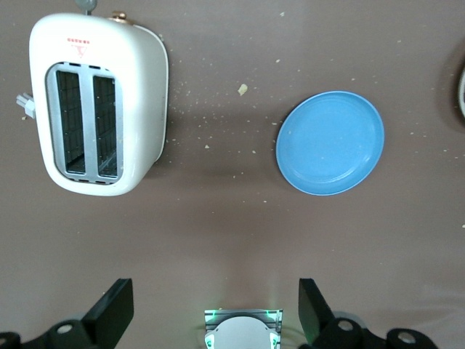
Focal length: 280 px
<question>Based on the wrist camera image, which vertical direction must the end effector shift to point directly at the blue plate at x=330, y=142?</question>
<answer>Up.</answer>
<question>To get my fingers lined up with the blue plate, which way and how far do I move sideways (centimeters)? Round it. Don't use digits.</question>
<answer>Right by nineteen centimetres.</answer>
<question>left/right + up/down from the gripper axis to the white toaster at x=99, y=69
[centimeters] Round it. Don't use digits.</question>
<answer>Left by fifteen centimetres, up by seventeen centimetres.</answer>
